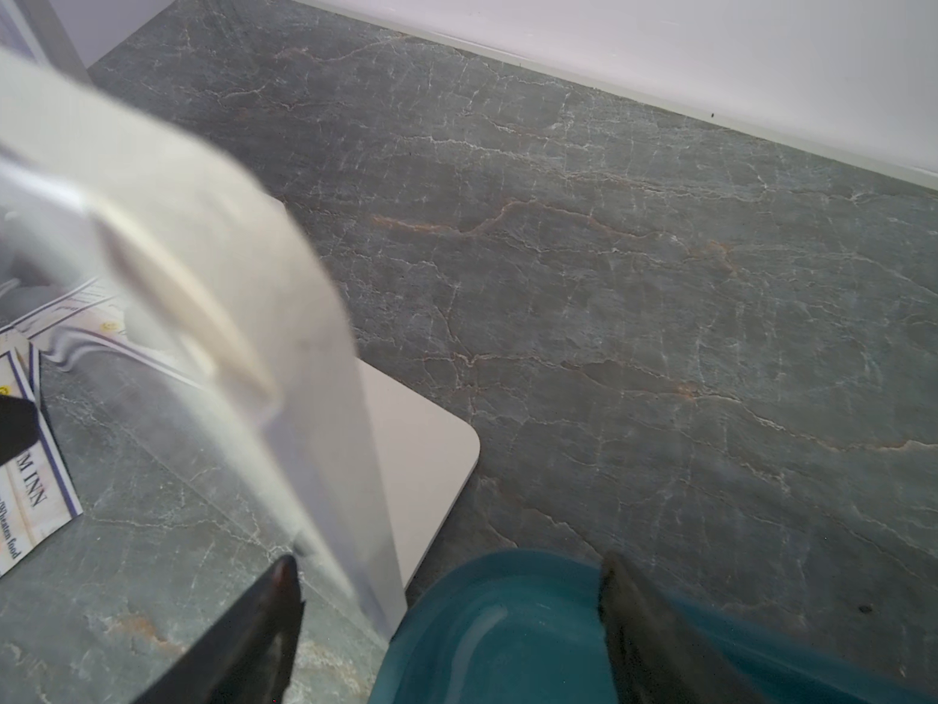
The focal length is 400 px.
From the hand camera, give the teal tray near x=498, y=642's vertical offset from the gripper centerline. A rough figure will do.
Down by 11 cm
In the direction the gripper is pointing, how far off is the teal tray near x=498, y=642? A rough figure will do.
Around 5 cm
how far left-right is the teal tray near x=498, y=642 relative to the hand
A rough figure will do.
Right by 2 cm
